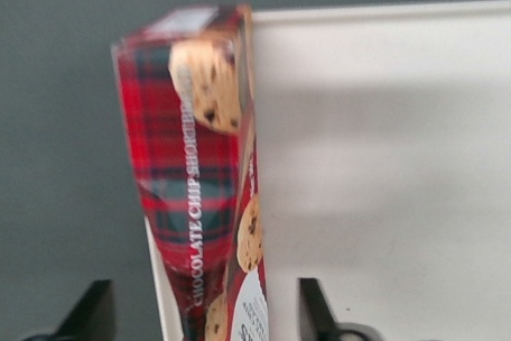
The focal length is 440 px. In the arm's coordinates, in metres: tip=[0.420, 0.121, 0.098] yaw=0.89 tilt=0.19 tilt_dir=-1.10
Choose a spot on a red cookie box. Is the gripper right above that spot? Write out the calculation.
Red cookie box: pixel (203, 213)
Spot straight below the gripper: (201, 289)
Gap right in the image ≈ 0.008 m
Gap up in the image ≈ 0.054 m
Image right, in the arm's axes = (cos(yaw), sin(yaw)) = (cos(0.89), sin(0.89)) = (0.629, 0.777)
Image up, in the arm's axes = (-sin(yaw), cos(yaw)) = (-0.777, 0.629)
Move = gap right × image right + gap up × image up = 0.008 × (0.629, 0.777) + 0.054 × (-0.777, 0.629) = (-0.037, 0.040) m
Goal = tip + move = (0.420, 0.121) + (-0.037, 0.040) = (0.383, 0.161) m
Length of the move = √((-0.037)² + 0.040²) = 0.054 m
Lined up (within 0.02 m)? 0.054 ≥ 0.02, so no
